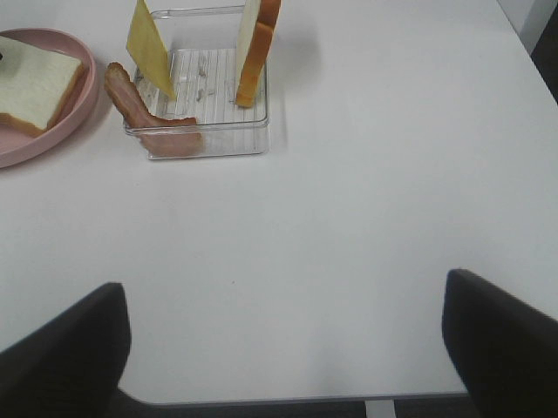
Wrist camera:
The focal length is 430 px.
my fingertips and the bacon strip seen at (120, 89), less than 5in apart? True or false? false
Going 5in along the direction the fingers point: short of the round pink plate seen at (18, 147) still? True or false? true
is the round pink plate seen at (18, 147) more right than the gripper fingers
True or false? false
